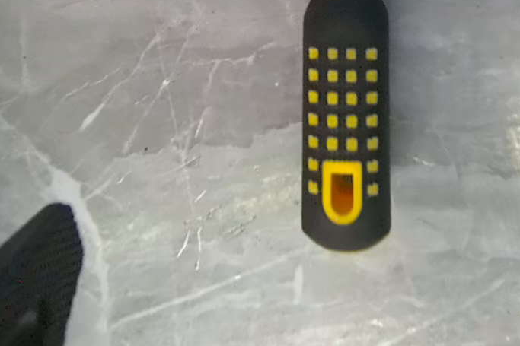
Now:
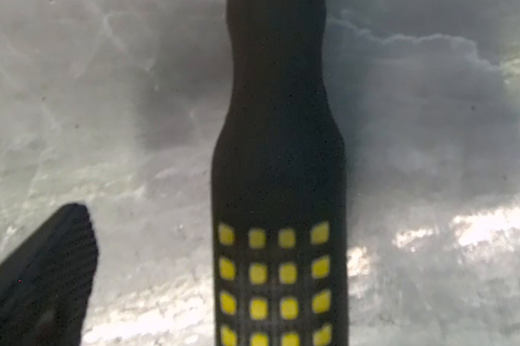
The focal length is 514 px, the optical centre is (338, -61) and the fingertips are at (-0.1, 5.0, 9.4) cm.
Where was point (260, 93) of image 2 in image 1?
out of view
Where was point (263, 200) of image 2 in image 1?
[337, 31]
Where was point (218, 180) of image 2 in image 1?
[308, 23]
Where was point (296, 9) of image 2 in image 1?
out of view
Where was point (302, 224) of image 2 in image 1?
[361, 46]
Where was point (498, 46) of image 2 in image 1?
out of view
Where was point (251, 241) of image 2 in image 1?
[329, 55]
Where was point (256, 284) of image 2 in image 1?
[331, 83]
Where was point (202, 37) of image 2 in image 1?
out of view
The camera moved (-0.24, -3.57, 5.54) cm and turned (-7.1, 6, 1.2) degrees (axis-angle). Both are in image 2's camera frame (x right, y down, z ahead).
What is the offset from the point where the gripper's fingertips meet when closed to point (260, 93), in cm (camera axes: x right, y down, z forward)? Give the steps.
In image 1: out of view, so can't triangulate
Depth: about 9.3 cm
Right of the camera: about -1.4 cm
Down from the camera: about 2.6 cm
Offset = (right, down, depth) - fingertips = (-1.4, 2.6, 9.3) - (-0.1, 5.0, 9.4) = (-1.3, -2.4, -0.1) cm
Is that point where the fingertips would close? no
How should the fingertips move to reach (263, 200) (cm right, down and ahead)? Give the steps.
In image 1: (337, 31)
Lens distortion: small
Corrected for the turn = (337, 31) rotated by (7.1, -6, -1.2) degrees = (285, -33)
Parallax in y = -33 - 200 = -233 px
Pixels from centre = -33 - (-61) = 28 px
Depth = (focal length * move down - pixels from centre * move ahead) / parallax = (514 * (-3.57) - 28 * 5.54) / (-233) = (-1834.98 - 155.12) / (-233) = -1990.1 / (-233) = 8.5 cm
Right of the camera: about -1.3 cm
Down from the camera: about 4.1 cm
Offset = (right, down, depth) - fingertips = (-1.3, 4.1, 8.5) - (-0.1, 5.0, 9.4) = (-1.2, -0.9, -0.9) cm
Is that point where the fingertips would close? maybe
